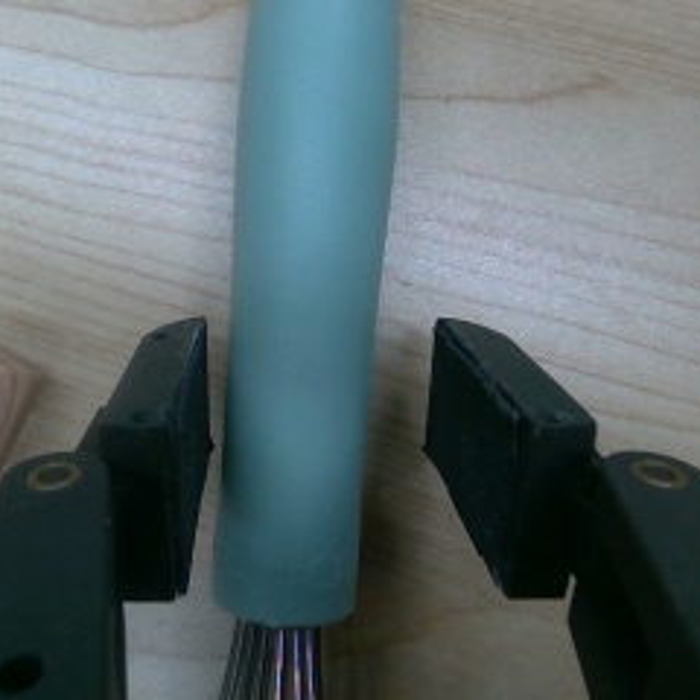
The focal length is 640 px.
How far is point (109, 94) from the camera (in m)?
0.114
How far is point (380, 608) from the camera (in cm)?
11.6
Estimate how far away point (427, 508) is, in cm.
11.5
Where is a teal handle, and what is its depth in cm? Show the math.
Pixel: (319, 100)
Edge pixels: (233, 307), (373, 315)
Apparent size = √((373 − 233)² + (315 − 307)²) = 140 px
Real size ≈ 1.7 cm
Depth = focal length × real size / apparent size = 640 × 1.7 / 140 = 7.8 cm
